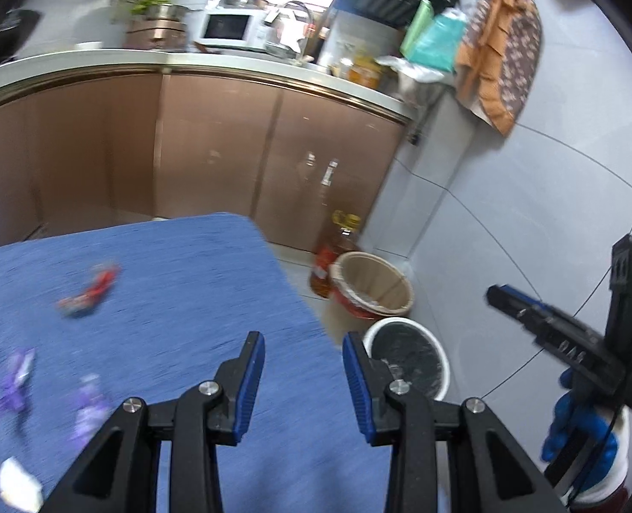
<question>Which has the larger depth value, the surface at 464,395 or the surface at 357,118?</question>
<answer>surface at 357,118</answer>
<question>At what distance from the camera does the surface at 395,176 appear, in cm? Number only.</question>
<answer>85.8</answer>
<question>Can you tell if the surface at 318,68 is closer to the camera than the surface at 183,114? Reply YES or NO.</question>
<answer>NO</answer>
<question>Distance from camera: which is greater, the surface at 197,376 or the surface at 487,144?</question>
<answer>surface at 487,144</answer>
<question>What's the length of the vector from the surface at 487,144 to the surface at 395,176, in cm? Number only.</question>
<answer>35.2</answer>
